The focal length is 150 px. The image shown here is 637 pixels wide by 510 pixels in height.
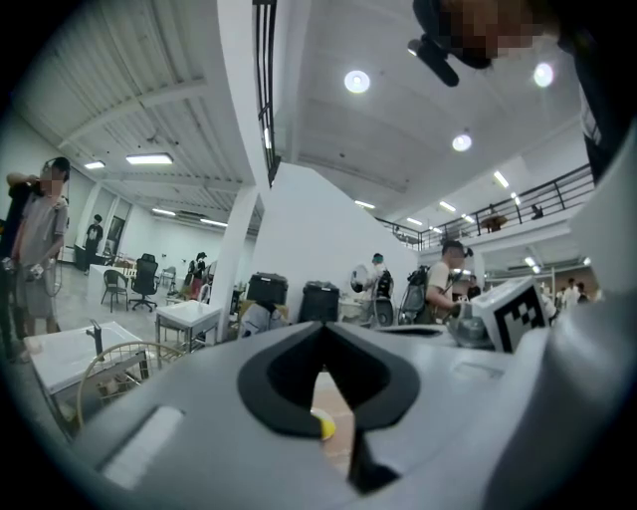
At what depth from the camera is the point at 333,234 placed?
321.4cm

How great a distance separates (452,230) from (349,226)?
14.780ft

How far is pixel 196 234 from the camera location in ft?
14.169

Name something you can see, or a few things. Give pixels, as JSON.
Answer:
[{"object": "yellow cob", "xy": [325, 427]}]

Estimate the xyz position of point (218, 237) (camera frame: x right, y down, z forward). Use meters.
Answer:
(-3.403, -0.363, 4.527)

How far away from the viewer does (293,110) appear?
297.2 centimetres

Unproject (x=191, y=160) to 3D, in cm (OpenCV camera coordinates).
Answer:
(-211.1, -145.5, 182.5)

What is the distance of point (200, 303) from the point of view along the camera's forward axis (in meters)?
1.303

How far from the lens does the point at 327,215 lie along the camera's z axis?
3.266 metres

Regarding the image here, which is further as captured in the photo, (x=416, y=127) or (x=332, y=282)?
(x=416, y=127)

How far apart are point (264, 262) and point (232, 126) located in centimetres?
223.6

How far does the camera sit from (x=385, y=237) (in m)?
3.548

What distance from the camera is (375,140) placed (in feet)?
14.698

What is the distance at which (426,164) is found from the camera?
4.739 meters

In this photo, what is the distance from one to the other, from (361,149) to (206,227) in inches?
249.60

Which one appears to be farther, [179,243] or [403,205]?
[403,205]

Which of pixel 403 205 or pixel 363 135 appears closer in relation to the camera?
pixel 363 135

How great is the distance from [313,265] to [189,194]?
3.657 m
